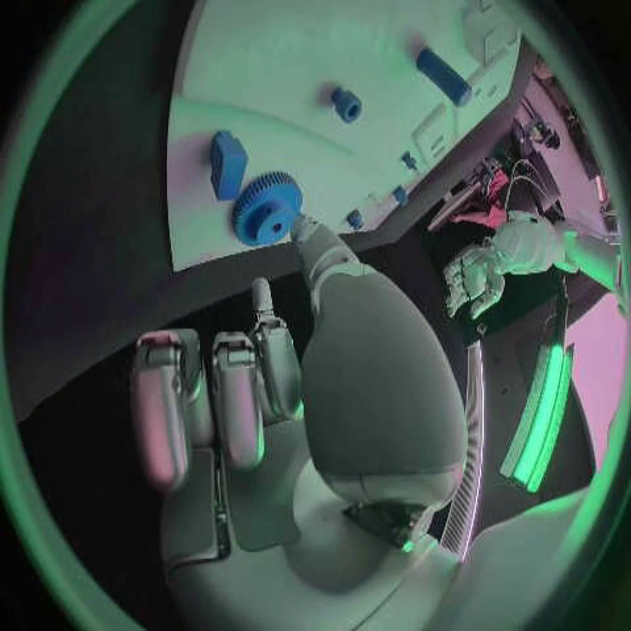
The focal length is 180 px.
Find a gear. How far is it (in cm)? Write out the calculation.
Pixel: (268, 209)
Edges: (238, 239), (294, 182)
Span in pixels = sqrt((294 - 238)**2 + (239 - 182)**2) = 80 px
Physical span ~ 5.7 cm
Distance = focal length * physical span / span in pixels = 180 * 5.7 / 80 = 12.8 cm
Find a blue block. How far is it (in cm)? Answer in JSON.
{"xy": [228, 161], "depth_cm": 6.2}
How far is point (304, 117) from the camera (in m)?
0.076
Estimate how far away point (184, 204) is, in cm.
8.6
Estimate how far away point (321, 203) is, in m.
0.181
